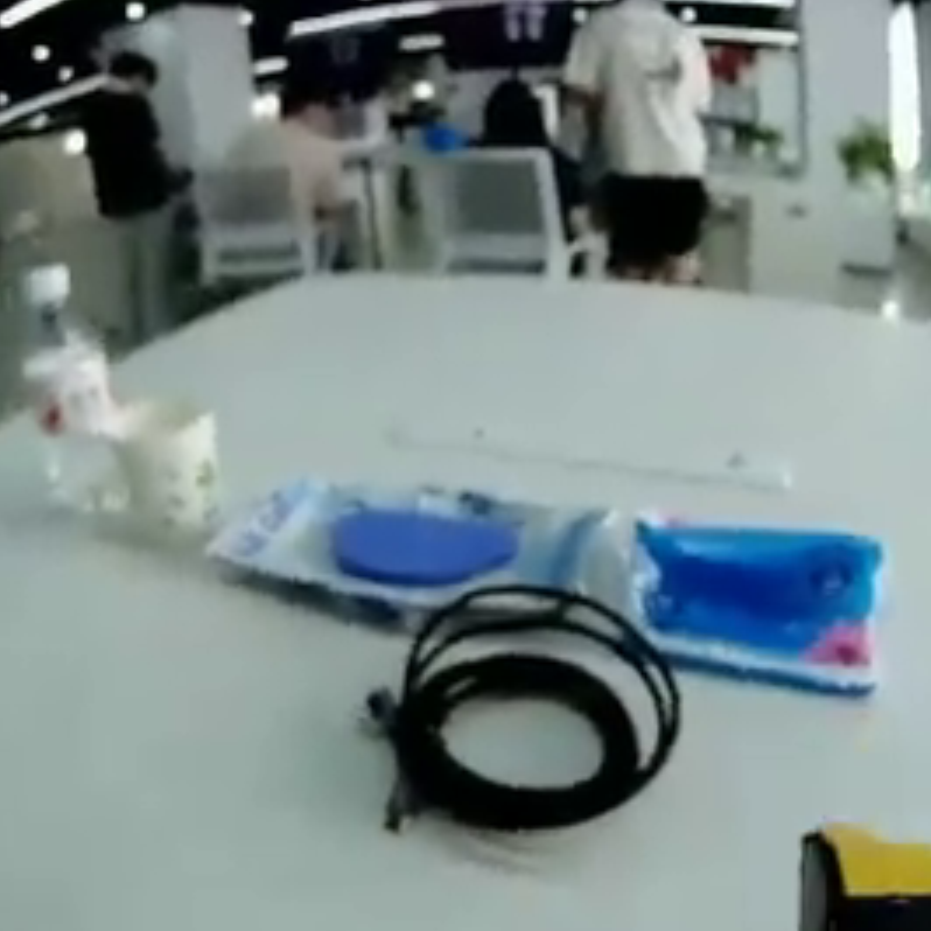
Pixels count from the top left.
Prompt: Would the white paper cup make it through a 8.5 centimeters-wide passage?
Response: Yes.

